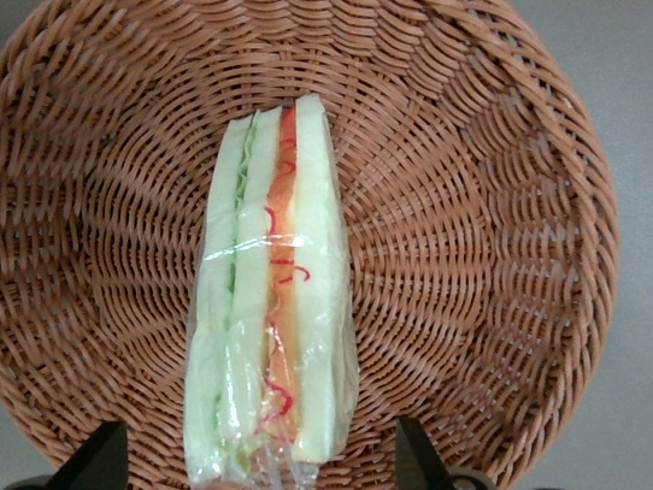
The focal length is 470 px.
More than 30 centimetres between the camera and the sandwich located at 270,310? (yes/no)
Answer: No.
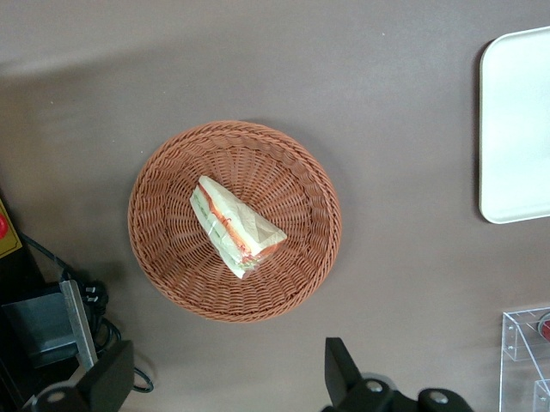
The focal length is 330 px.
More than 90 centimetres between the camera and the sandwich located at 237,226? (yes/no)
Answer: No.
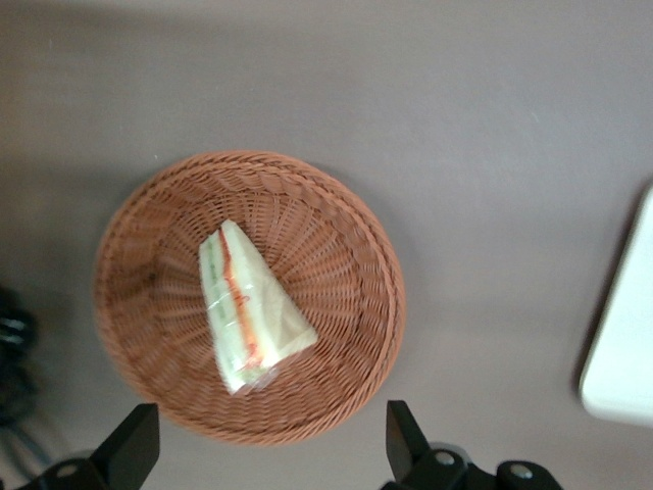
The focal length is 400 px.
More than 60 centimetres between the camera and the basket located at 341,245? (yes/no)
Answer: No.
